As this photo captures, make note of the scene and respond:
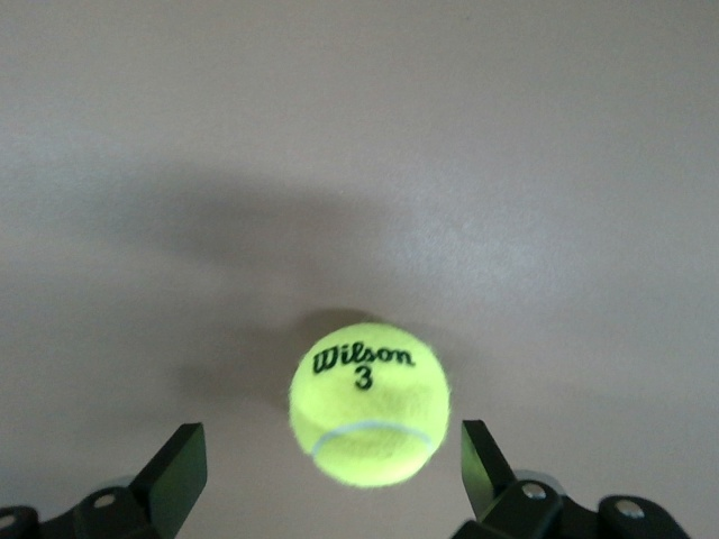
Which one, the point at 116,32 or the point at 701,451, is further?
the point at 701,451

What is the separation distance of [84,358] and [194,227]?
88mm

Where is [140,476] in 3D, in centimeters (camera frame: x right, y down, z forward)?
(-5.9, 5.5, 11.5)

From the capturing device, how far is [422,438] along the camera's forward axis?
164 millimetres

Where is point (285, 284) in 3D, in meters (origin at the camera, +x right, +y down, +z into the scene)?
(-0.038, 0.007, 0.216)

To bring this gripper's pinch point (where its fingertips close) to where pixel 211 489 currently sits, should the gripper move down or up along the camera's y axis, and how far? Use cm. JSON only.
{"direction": "down", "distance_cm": 5.4}

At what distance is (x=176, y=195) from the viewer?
21.1 cm

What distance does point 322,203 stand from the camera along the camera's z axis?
0.213m

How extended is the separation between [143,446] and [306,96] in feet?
0.639

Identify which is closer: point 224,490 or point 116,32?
point 116,32

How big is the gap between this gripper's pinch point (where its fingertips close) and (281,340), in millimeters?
67

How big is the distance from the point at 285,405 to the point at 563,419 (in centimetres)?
14.4

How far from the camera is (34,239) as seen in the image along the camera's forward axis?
211 mm

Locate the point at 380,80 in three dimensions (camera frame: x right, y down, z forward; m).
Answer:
(0.009, -0.092, 0.208)

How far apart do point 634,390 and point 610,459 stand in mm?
39

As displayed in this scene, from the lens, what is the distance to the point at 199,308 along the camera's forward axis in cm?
21.6

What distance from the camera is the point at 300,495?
0.742ft

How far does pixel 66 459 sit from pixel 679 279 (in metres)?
0.327

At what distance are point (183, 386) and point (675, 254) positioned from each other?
25.9 centimetres

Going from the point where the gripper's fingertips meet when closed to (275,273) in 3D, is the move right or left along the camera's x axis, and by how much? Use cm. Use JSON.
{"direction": "left", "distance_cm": 3.2}

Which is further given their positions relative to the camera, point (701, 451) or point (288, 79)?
point (701, 451)

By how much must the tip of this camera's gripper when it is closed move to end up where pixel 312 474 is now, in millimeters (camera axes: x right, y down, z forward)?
(-15, 46, 62)

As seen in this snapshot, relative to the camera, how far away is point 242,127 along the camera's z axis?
20.8 cm

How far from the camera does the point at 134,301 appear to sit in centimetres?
21.5

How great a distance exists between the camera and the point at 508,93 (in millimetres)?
209
